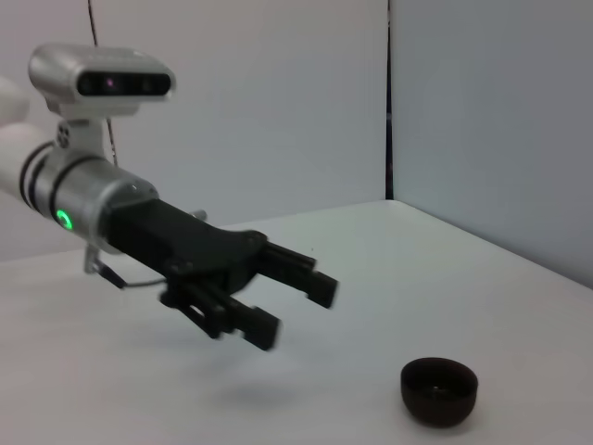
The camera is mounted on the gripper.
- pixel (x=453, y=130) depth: 74.3 centimeters.
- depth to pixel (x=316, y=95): 81.0 centimeters.
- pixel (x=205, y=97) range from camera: 74.9 centimeters.
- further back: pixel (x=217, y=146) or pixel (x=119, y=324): Pixel (x=217, y=146).
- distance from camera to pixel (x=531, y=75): 60.6 centimeters.
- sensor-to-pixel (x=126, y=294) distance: 60.9 centimeters.
